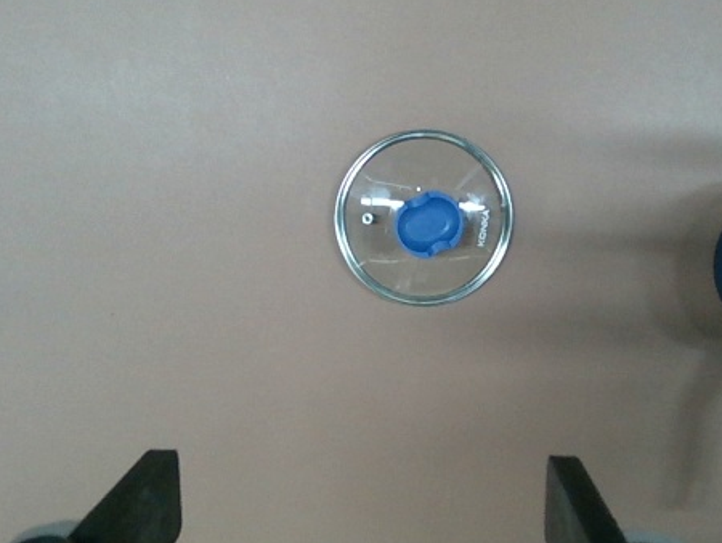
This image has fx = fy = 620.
Prompt: Sideways and up-down adjustment to point the claw at the lid at pixel [424, 216]?
Response: 0.029 m right and 0.063 m up should do it.

Prompt: Project the fingertip-to-lid at pixel [424, 216] vector onto the approach axis: how long is it?
Response: It's 0.411 m.

